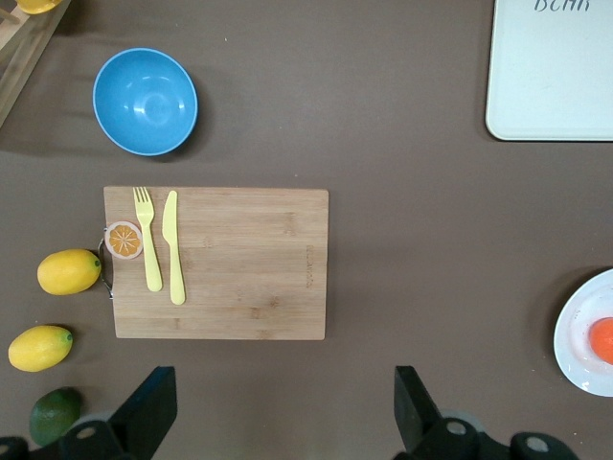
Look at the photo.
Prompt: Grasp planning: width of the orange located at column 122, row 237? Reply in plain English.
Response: The orange located at column 122, row 237 is approximately 5.6 centimeters in width.

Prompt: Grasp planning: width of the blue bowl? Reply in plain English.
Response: The blue bowl is approximately 13.2 centimeters in width.

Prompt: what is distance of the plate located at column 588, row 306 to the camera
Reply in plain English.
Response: From the lens, the plate located at column 588, row 306 is about 59.6 centimeters away.

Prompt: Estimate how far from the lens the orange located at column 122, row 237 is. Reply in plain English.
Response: The distance from the camera to the orange located at column 122, row 237 comes out to 55.0 centimeters.

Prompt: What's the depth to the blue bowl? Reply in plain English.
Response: In camera coordinates, the blue bowl has a depth of 52.4 centimeters.

